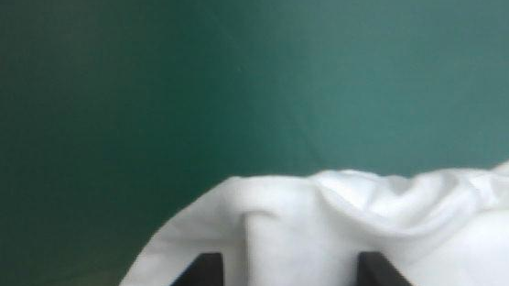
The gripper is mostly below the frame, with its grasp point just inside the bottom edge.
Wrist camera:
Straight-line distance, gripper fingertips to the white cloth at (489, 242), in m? 0.065 meters
